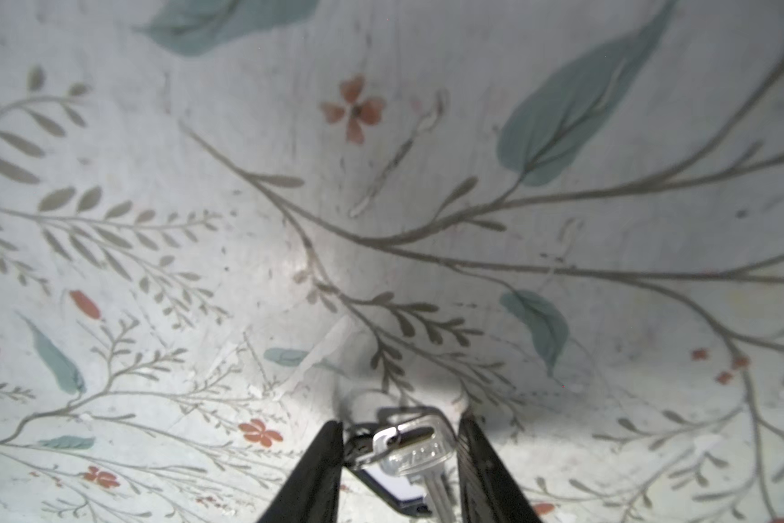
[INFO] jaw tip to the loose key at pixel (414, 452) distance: 0.3 in
